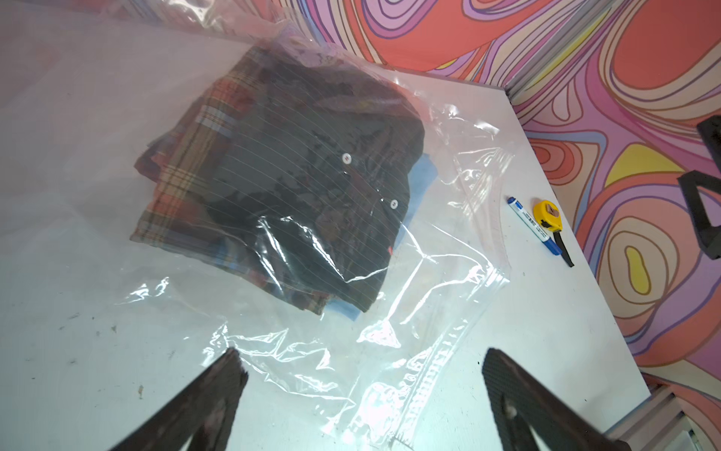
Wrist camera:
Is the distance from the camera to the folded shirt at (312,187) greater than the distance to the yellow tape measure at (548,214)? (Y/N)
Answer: N.
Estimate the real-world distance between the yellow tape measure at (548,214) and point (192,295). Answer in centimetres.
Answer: 64.6 cm.
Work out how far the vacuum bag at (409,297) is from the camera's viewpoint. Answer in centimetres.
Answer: 37.0 cm.
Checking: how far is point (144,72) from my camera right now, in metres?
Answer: 0.357 m.
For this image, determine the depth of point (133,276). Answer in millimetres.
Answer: 269 mm.
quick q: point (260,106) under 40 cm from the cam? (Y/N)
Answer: Y.
